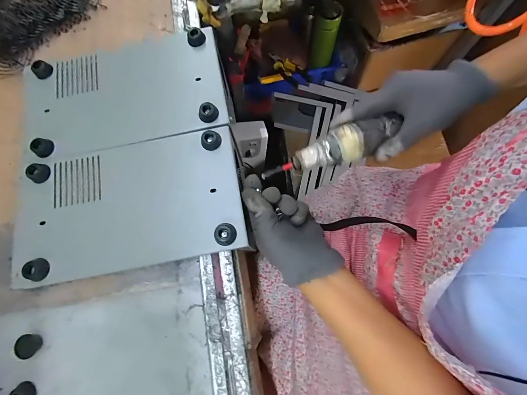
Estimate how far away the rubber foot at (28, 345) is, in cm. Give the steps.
Edge pixels: (14, 345), (42, 345)
Real size ~ 3.1 cm
Size in pixels = 42 - 14 = 28 px
Focal length ~ 280 px
Distance from the camera = focal length * real size / size in pixels = 280 * 3.1 / 28 = 31.0 cm
